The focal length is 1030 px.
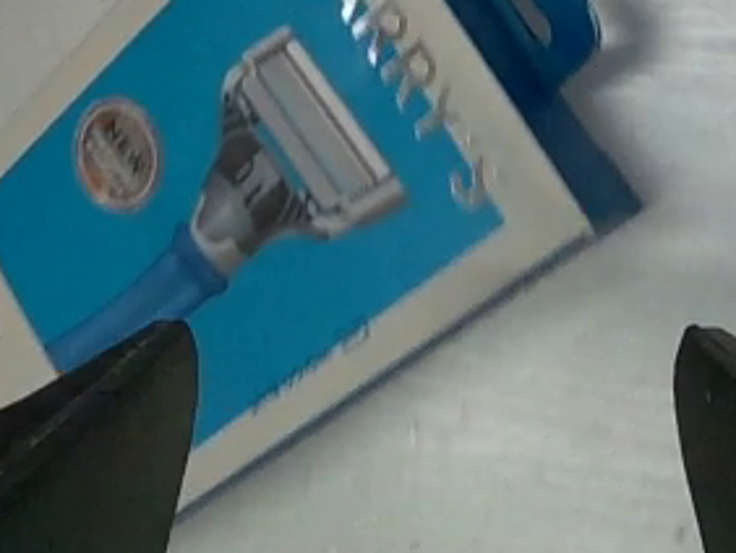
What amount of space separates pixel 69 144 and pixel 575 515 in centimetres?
15.6

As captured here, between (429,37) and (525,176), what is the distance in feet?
0.12

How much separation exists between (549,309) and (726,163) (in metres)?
0.05

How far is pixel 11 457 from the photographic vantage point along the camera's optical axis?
0.313 ft

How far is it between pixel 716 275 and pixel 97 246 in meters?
0.15

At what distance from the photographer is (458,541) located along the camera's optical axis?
266 mm

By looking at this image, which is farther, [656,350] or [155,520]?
[656,350]

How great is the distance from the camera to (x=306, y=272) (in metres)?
0.23

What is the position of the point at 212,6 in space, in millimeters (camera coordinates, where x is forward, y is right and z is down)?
(236, -36, -62)

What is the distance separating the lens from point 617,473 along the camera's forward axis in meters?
0.24

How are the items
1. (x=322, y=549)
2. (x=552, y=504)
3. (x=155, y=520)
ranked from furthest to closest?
(x=322, y=549) → (x=552, y=504) → (x=155, y=520)

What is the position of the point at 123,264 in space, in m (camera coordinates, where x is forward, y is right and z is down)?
(0.262, -0.061, -0.003)

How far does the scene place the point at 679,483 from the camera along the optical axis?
0.23 m

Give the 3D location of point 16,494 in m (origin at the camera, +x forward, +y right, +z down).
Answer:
(0.093, -0.030, 0.019)

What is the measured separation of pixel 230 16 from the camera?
23.3cm

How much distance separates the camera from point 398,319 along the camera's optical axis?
0.731ft

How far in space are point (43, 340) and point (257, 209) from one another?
0.08 meters

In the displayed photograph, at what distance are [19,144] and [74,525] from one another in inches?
7.41

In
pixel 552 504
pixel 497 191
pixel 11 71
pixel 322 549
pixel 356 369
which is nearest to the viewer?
pixel 497 191

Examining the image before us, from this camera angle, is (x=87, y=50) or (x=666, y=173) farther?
(x=87, y=50)

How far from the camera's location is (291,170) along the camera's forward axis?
232mm

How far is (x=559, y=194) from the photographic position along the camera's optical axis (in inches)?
7.85
